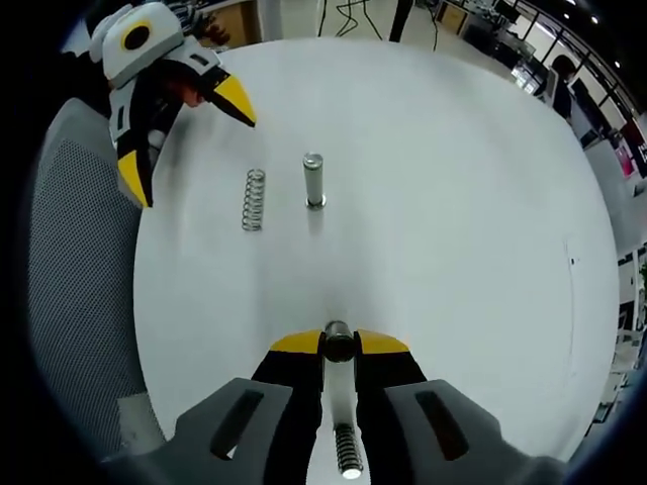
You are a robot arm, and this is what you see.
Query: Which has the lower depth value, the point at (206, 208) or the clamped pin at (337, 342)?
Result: clamped pin at (337, 342)
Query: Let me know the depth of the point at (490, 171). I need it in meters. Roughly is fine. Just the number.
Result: 0.20
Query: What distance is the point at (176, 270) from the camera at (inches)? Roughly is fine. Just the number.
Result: 6
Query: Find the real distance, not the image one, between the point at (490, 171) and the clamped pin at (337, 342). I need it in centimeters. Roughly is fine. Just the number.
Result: 25
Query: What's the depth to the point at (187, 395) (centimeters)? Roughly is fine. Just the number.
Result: 12
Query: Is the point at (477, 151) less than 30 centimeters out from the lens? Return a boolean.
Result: true
